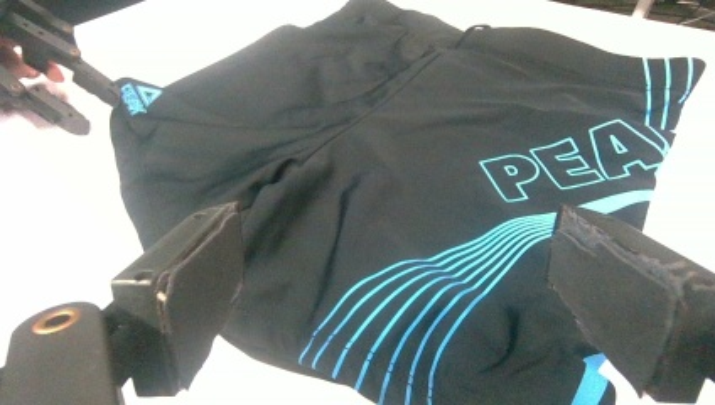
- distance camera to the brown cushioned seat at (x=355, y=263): Not in view
